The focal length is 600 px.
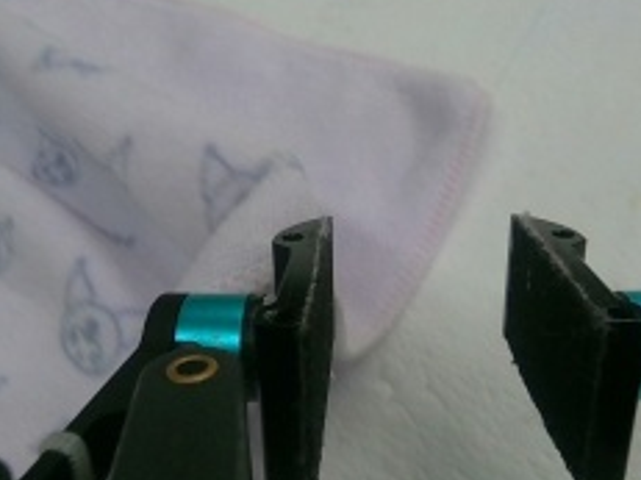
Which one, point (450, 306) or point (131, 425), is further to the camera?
point (450, 306)

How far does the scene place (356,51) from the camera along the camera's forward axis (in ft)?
0.730

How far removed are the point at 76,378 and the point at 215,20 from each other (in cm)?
15.0

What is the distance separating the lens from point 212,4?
9.88 inches

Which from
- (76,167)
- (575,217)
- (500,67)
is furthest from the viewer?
(500,67)

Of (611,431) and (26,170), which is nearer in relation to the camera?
(611,431)

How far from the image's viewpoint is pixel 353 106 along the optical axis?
0.203m

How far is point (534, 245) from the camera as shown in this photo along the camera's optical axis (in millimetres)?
92

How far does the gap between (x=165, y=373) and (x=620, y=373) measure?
5.5cm

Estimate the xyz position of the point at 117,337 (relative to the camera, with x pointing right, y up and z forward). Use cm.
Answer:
(-5.0, -2.4, 15.3)

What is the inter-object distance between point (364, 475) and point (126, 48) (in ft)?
0.595

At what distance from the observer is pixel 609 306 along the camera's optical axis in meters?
0.074

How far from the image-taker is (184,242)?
16.6 centimetres

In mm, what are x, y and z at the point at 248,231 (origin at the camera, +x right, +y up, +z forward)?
(-17, 2, 146)

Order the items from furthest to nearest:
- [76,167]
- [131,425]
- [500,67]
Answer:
[500,67]
[76,167]
[131,425]

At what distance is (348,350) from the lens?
0.490ft

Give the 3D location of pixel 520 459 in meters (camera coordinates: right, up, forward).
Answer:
(0.044, -0.048, 0.128)

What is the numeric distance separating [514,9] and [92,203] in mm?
165

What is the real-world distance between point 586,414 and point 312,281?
40 millimetres

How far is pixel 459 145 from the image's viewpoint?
18.6cm

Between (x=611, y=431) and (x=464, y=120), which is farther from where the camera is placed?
(x=464, y=120)

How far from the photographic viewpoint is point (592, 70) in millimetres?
198
